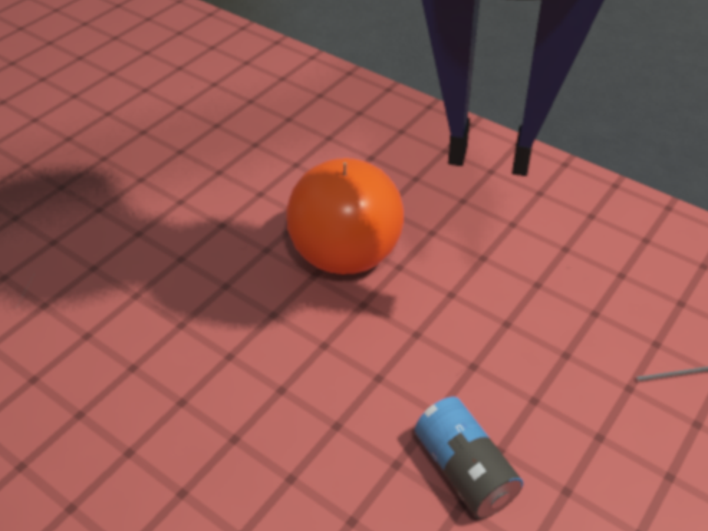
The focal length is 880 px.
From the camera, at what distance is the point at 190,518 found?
19.76 inches

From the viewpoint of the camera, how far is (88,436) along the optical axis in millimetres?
537

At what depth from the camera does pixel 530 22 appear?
2.092 m

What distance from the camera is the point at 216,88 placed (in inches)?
30.92

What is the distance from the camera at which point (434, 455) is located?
1.673 feet

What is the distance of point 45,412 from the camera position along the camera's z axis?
549 millimetres

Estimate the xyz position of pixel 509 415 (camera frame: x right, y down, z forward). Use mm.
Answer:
(96, 92, 549)

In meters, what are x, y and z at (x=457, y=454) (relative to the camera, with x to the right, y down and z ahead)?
(0.057, 0.104, 0.496)

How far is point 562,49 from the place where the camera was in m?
0.409

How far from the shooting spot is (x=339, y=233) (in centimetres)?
57.7

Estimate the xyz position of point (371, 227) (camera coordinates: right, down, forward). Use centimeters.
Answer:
(1.1, -2.5, 58.0)

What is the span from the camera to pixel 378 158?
0.718 metres
